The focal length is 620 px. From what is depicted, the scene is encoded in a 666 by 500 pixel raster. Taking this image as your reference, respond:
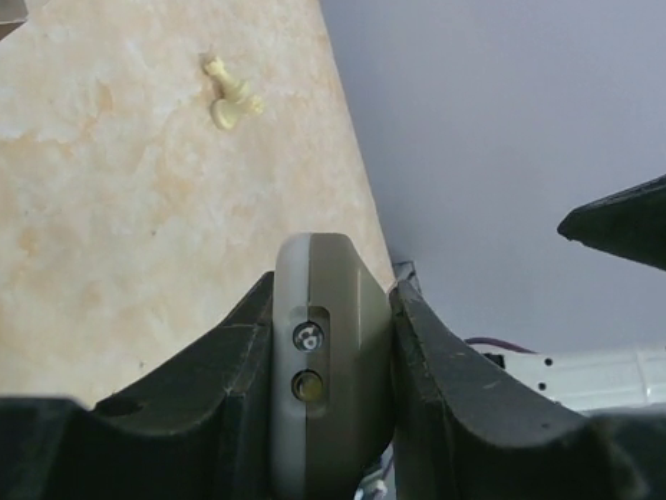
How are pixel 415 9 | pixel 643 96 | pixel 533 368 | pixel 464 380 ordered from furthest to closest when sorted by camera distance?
pixel 415 9, pixel 643 96, pixel 533 368, pixel 464 380

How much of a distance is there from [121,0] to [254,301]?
0.362 m

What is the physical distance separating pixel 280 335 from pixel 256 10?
0.548m

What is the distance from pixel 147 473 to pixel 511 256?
0.812 meters

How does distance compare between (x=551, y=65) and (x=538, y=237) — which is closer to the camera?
(x=551, y=65)

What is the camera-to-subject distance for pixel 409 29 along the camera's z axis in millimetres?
769

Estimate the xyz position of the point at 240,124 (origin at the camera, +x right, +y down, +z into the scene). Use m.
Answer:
(-0.079, -0.108, 0.529)

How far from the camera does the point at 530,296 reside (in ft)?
2.721

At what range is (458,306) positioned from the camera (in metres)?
0.874

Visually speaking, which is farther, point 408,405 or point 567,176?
point 567,176

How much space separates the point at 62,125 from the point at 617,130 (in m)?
0.624

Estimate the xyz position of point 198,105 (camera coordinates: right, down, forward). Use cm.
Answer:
(-10.4, -11.2, 47.6)

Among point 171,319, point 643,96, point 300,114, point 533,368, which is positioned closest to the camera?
point 171,319

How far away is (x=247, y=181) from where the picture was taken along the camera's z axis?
20.62 inches

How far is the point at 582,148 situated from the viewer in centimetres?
74.6

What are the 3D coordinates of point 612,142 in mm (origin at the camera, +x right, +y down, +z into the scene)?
(334, -128, 731)

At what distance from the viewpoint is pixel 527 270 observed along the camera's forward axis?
820 mm

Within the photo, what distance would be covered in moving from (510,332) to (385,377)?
78.4 centimetres

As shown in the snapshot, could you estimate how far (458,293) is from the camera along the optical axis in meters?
0.867

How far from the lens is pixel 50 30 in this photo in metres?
0.352

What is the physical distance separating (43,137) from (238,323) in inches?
10.86

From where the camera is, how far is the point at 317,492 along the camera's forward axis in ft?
0.327
